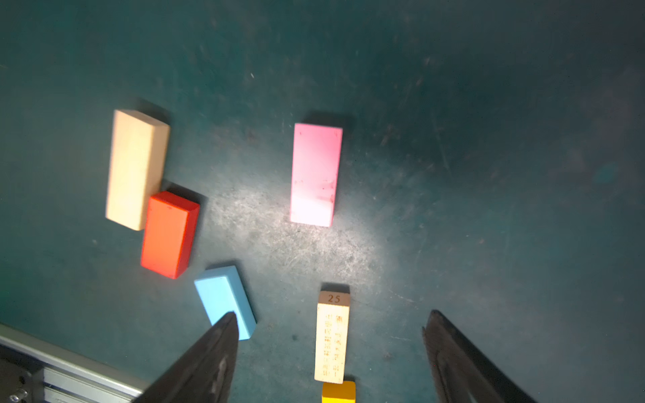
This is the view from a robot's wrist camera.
Looking through the wrist camera, the vertical separation between the gripper's forward line and the pink block at (316, 140) is 5.6 cm up.
The separation between the fingertips and the light blue block at (218, 283) measures 11.8 cm.
Laterally, the pink block at (316, 140) lies away from the gripper tips by 0.6 cm left.
The red block at (173, 213) is positioned to the gripper's left.
To point right at the plain tan block at (139, 133), I need to shift 12.2 cm left and 5.8 cm up.
In the gripper's frame, the red block at (173, 213) sits relative to its pointing line, up or down, at 0.7 cm up.
Seen from the camera, the plain tan block at (139, 133) lies at a depth of 14.6 cm.
